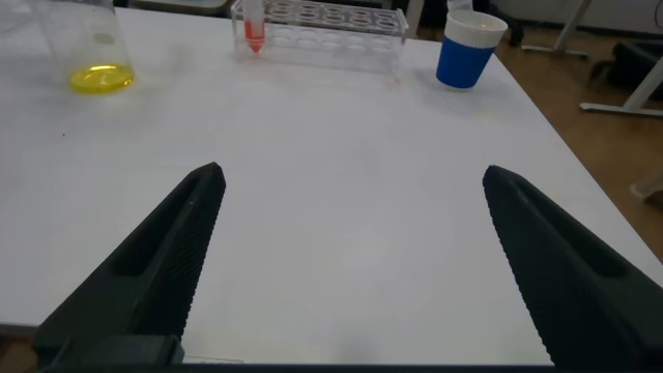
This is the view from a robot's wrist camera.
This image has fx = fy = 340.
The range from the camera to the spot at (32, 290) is 23 cm.
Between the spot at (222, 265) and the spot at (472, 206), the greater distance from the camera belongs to the spot at (472, 206).
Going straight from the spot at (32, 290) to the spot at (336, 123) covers 31 cm.
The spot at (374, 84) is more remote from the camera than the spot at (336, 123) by 8 cm.
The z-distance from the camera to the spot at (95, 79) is 40 cm.
